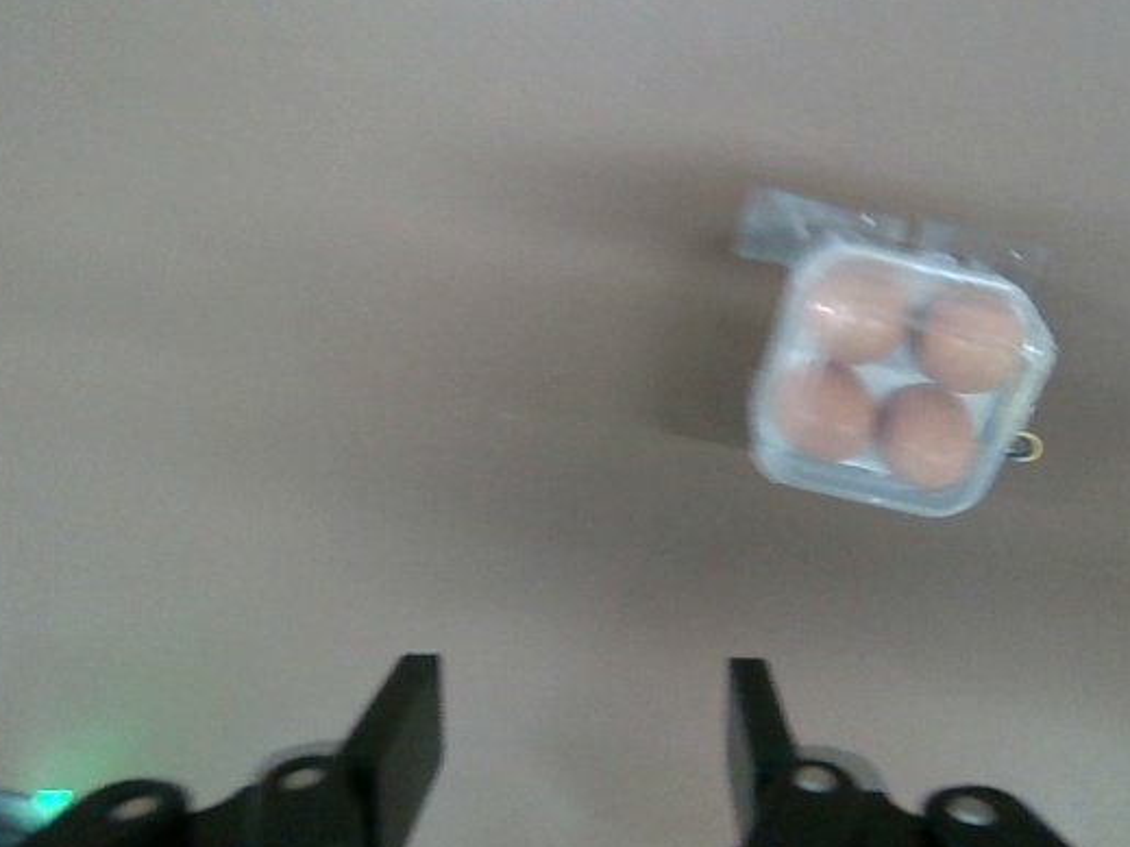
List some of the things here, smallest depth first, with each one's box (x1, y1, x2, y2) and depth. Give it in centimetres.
brown egg: [917, 287, 1025, 394]; 32.9 cm
brown egg: [803, 261, 908, 364]; 33.5 cm
brown egg: [771, 364, 875, 462]; 35.2 cm
brown egg: [880, 383, 978, 490]; 35.4 cm
clear plastic egg carton: [745, 194, 1056, 516]; 36.1 cm

